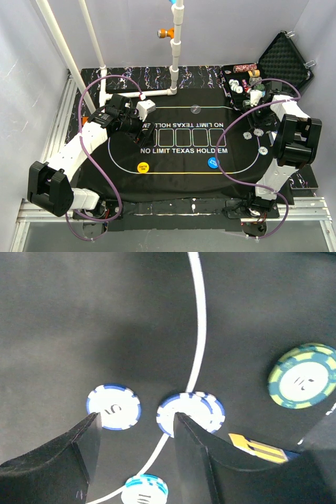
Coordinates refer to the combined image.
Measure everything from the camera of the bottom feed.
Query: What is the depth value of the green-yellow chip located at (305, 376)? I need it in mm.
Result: 161 millimeters
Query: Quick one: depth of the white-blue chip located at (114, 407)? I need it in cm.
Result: 17.9 centimeters
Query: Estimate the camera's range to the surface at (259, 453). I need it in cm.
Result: 18.6 centimeters
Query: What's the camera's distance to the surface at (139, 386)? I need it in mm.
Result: 173 millimeters
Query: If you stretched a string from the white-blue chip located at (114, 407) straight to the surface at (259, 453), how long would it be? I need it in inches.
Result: 4.3 inches
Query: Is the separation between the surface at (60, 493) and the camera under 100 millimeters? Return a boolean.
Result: True
